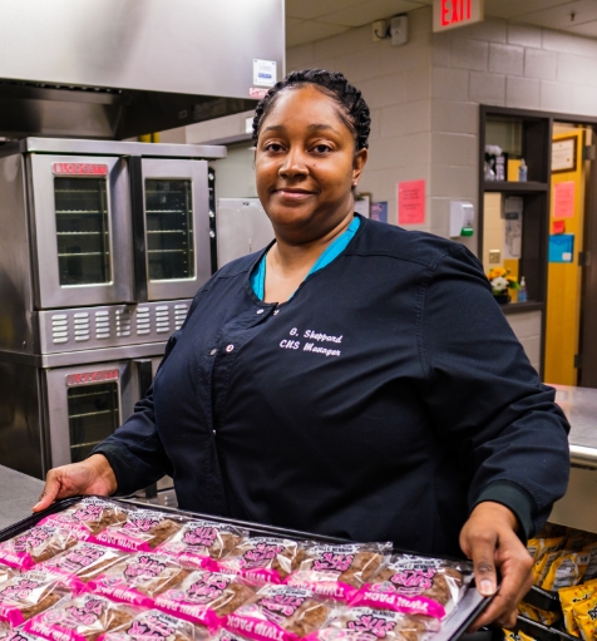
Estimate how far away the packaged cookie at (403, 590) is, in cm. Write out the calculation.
Endpoints: (351, 604), (469, 571)
Real span ≈ 16.5 cm
Apparent span = √((469 − 351)² + (604 − 571)²) = 123 px
Focal length ≈ 750 px
Depth = focal length × real span ÷ apparent span = 750 × 16.5 ÷ 123 = 100.6 cm
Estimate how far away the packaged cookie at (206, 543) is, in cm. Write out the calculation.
Endpoints: (155, 550), (245, 534)
Real span ≈ 14.8 cm
Apparent span = √((245 − 155)² + (550 − 534)²) = 91 px
Depth = focal length × real span ÷ apparent span = 750 × 14.8 ÷ 91 = 122.0 cm
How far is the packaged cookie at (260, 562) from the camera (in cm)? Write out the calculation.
Endpoints: (219, 560), (298, 566)
Real span ≈ 12.0 cm
Apparent span = √((298 − 219)² + (566 − 560)²) = 79 px
Depth = focal length × real span ÷ apparent span = 750 × 12.0 ÷ 79 = 113.9 cm
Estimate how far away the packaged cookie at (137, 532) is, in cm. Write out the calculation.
Endpoints: (94, 539), (181, 524)
Real span ≈ 14.8 cm
Apparent span = √((181 − 94)² + (539 − 524)²) = 88 px
Depth = focal length × real span ÷ apparent span = 750 × 14.8 ÷ 88 = 126.1 cm
